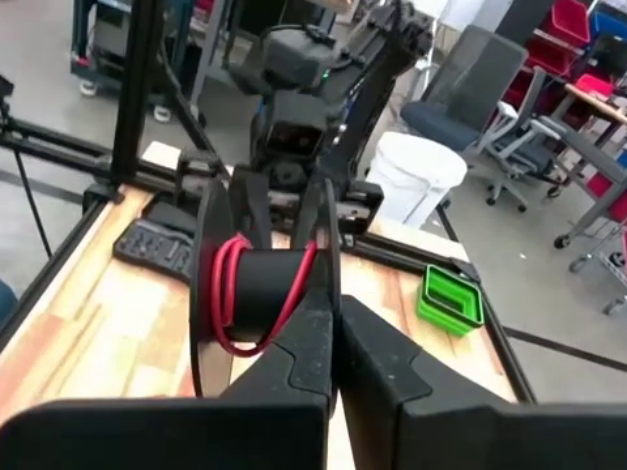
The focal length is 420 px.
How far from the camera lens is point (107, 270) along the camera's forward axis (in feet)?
1.90

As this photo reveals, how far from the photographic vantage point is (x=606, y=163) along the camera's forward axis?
10.476 feet

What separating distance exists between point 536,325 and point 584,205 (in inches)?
104.57

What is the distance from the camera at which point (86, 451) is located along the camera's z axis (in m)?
0.03

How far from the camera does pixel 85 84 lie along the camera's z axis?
2.48m

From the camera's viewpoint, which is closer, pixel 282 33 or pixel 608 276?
pixel 282 33

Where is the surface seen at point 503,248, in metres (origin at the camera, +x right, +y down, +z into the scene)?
(1.323, 0.096, 3.007)

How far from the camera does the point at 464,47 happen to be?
297.4cm

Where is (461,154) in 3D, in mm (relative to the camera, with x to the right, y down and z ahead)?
(1011, -549, 2939)

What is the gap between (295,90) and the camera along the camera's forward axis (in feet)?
1.26

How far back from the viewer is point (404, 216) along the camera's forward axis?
2.04m

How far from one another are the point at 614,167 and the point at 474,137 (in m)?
1.16

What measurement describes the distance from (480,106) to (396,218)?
55.00 inches

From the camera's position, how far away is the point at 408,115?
2864 millimetres

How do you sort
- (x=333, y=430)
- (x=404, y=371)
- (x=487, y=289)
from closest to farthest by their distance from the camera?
(x=404, y=371) → (x=333, y=430) → (x=487, y=289)

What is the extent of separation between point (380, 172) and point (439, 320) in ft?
4.17

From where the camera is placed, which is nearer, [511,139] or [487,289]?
[487,289]
